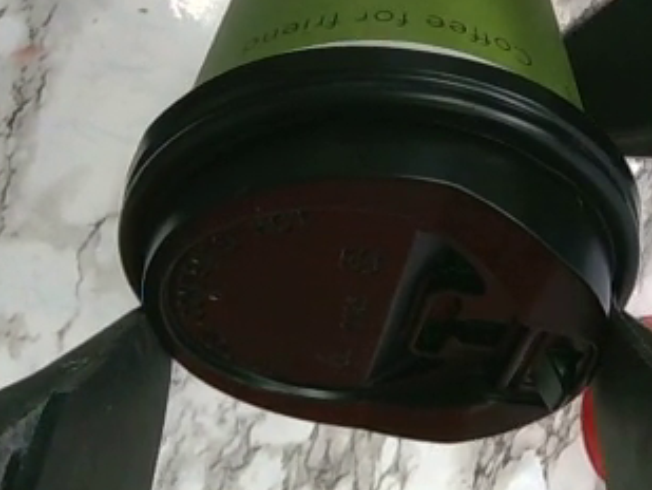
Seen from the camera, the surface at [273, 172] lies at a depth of 11 centimeters.
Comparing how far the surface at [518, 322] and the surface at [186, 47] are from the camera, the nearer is the surface at [518, 322].
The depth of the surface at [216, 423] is 36 centimeters.
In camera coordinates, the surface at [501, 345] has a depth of 13 centimeters.
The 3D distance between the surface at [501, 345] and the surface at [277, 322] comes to 3 centimeters.
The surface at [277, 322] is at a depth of 13 centimeters.
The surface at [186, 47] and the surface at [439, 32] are 25 centimeters apart.
